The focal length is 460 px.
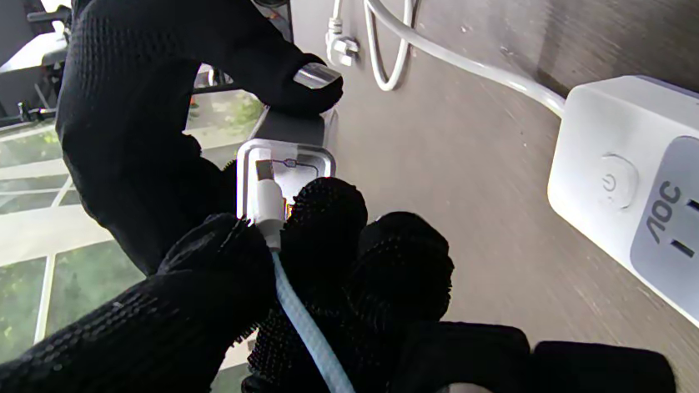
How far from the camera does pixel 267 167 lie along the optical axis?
0.484ft

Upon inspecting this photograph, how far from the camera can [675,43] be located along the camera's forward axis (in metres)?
0.140

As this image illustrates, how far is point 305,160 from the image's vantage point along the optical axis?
0.151 metres

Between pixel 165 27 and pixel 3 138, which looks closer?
pixel 165 27

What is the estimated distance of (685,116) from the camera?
116 millimetres

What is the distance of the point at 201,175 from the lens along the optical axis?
0.654 feet

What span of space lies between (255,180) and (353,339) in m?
0.071

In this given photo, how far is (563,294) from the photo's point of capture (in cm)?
21.8

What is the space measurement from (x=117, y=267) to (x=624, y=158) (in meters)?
0.746

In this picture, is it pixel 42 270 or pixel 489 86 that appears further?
pixel 42 270

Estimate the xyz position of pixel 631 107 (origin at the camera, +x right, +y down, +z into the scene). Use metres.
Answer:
(0.077, -0.024, 0.126)

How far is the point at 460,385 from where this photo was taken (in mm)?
58

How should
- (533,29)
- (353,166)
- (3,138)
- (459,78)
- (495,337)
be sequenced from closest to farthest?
(495,337)
(533,29)
(459,78)
(353,166)
(3,138)

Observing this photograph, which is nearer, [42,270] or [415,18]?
[415,18]

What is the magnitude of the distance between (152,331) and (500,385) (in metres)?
0.050

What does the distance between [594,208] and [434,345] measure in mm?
104

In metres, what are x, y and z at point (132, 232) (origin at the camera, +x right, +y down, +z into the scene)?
(-0.080, 0.014, 0.168)

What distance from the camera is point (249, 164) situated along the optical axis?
0.482 ft

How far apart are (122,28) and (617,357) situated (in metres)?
0.166

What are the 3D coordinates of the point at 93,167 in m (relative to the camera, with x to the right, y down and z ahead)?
(-0.092, -0.010, 0.165)

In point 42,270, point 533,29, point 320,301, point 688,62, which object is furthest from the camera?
point 42,270

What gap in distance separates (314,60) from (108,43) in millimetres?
71

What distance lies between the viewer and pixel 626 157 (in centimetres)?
12.9
